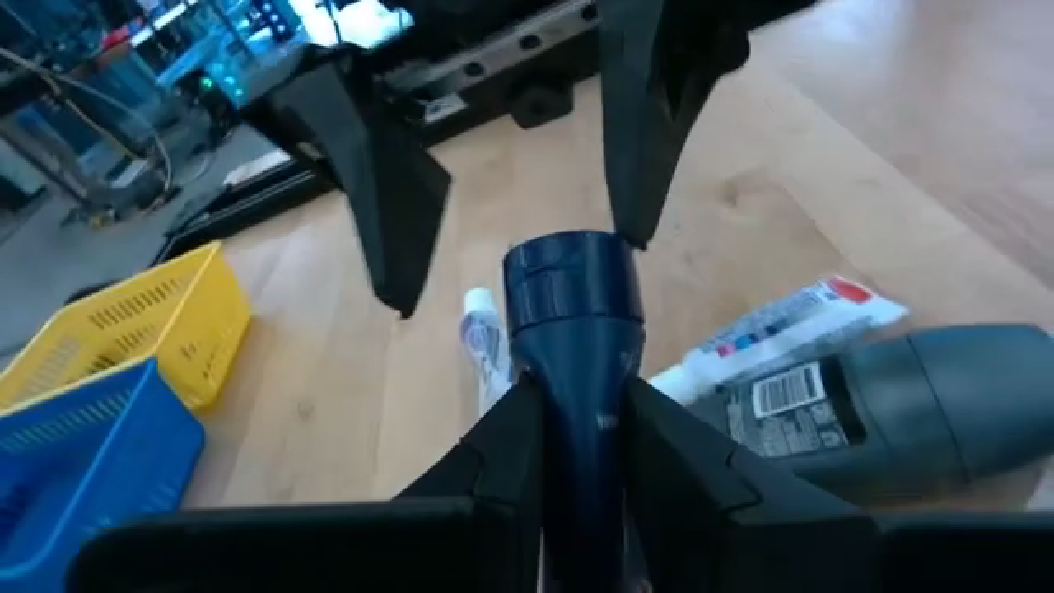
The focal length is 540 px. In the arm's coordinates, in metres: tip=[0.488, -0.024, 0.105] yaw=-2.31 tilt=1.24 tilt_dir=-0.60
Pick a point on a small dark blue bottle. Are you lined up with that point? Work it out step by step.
Small dark blue bottle: at (572, 322)
Going straight down, the gripper lands at: (580, 395)
Error right in the image ≈ 0.004 m
Error up in the image ≈ 0.003 m
Image right, in the arm's axes = (cos(yaw), sin(yaw)) = (cos(-2.31), sin(-2.31)) = (-0.674, -0.739)
Image up, in the arm's axes = (-sin(yaw), cos(yaw)) = (0.739, -0.674)
Move = error right × image right + error up × image up = 0.004 × (-0.674, -0.739) + 0.003 × (0.739, -0.674) = (0.000, -0.005) m
New position = tip + move = (0.488, -0.024) + (0.000, -0.005) = (0.488, -0.029) m
Length of the move = √(0.000² + (-0.005)²) = 0.005 m
Lined up (within 0.02 m)? 0.005 < 0.02, so yes
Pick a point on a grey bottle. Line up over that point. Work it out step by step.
Grey bottle: at (898, 396)
Going straight down, the gripper lands at: (580, 395)
Error right in the image ≈ 0.075 m
Error up in the image ≈ 0.026 m
Image right, in the arm's axes = (cos(yaw), sin(yaw)) = (cos(-2.31), sin(-2.31)) = (-0.674, -0.739)
Image up, in the arm's axes = (-sin(yaw), cos(yaw)) = (0.739, -0.674)
Move = error right × image right + error up × image up = 0.075 × (-0.674, -0.739) + 0.026 × (0.739, -0.674) = (-0.031, -0.073) m
New position = tip + move = (0.488, -0.024) + (-0.031, -0.073) = (0.457, -0.097) m
Length of the move = √((-0.031)² + (-0.073)²) = 0.079 m
Lined up before moving (within 0.02 m)? 0.079 ≥ 0.02, so no
